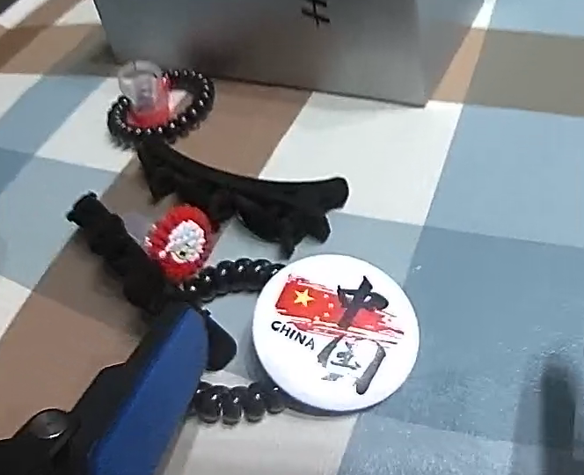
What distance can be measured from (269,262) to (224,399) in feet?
0.14

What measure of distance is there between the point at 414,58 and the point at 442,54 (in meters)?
0.03

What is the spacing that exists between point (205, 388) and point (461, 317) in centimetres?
7.1

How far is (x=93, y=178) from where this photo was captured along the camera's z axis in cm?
22.1

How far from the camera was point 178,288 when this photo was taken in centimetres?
15.8

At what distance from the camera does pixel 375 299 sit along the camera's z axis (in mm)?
139

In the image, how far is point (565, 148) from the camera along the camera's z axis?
16.9 centimetres

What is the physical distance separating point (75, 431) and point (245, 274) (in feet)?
0.28

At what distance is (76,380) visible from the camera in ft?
0.51

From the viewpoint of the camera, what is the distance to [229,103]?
23.4 cm

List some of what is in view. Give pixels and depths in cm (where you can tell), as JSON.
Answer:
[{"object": "open silver box", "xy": [289, 10], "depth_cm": 19.8}, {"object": "beaded bracelet", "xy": [162, 116]}, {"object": "white China badge", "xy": [335, 332], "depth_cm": 13.5}, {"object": "black hair clip", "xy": [254, 200], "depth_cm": 17.6}, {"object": "black coiled hair tie", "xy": [232, 402]}]

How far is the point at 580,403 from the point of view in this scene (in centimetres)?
11.5

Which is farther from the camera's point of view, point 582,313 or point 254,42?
point 254,42

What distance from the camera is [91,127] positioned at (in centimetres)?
24.9

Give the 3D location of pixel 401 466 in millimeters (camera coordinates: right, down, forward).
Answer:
(23, 55, 119)

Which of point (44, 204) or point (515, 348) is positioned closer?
point (515, 348)

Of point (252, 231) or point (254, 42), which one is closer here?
point (252, 231)

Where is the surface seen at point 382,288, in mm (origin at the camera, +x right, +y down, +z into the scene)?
(23, 14, 141)
